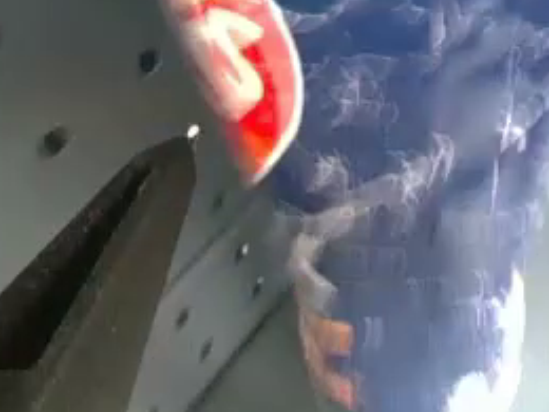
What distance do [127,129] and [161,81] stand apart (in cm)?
1.2

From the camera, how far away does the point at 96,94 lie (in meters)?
0.142

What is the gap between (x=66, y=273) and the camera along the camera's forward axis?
3.98 inches

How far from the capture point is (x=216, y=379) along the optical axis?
0.224 m

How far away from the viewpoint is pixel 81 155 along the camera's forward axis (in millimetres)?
146

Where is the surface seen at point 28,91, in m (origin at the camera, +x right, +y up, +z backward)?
(-0.042, 0.020, -0.131)

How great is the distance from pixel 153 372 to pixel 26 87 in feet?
0.307

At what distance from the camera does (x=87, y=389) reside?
93 mm

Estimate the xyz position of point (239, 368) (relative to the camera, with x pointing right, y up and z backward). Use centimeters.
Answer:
(-1.0, -5.2, -22.5)

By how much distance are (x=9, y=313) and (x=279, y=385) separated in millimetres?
138

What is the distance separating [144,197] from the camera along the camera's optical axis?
114mm

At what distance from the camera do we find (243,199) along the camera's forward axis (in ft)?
0.643

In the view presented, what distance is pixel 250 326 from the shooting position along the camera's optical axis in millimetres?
228

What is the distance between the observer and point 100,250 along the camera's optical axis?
0.106 meters

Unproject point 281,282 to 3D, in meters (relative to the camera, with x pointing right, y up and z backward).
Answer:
(0.003, -0.025, -0.232)
